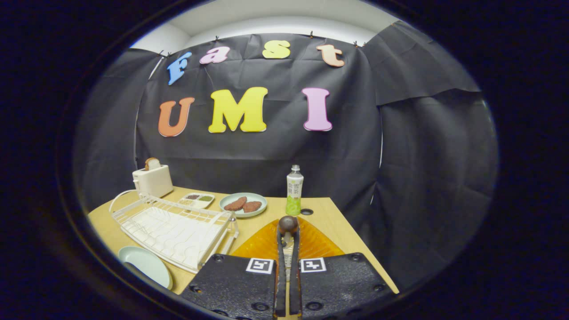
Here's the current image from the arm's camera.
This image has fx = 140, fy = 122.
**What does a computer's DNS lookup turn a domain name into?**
An IP address

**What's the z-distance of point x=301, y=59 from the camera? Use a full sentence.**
Point x=301, y=59 appears at a camera distance of 28.4 in.

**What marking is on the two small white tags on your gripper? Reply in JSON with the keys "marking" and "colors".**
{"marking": "blocky square fiducial-style pattern", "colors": ["black", "white"]}

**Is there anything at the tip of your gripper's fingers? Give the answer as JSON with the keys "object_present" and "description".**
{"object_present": true, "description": "a small dark brown rounded object"}

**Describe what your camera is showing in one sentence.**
A fisheye view over a gripper shows a light wooden table with a white rack, a toaster-like box, plates and a bottle, in front of black curtains with colourful letters on them.

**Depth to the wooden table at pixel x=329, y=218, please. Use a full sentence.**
The distance between the lens and the wooden table at pixel x=329, y=218 is 18.4 in.

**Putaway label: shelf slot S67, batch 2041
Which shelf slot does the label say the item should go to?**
The item should go to shelf slot S67.

